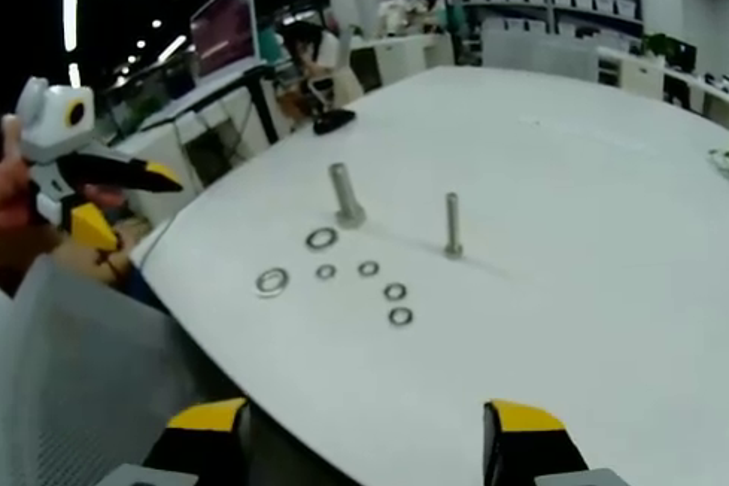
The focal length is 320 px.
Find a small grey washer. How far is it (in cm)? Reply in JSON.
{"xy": [272, 282], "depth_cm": 30.6}
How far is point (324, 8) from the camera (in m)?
3.06
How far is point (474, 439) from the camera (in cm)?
15.9
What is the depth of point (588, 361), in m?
0.17
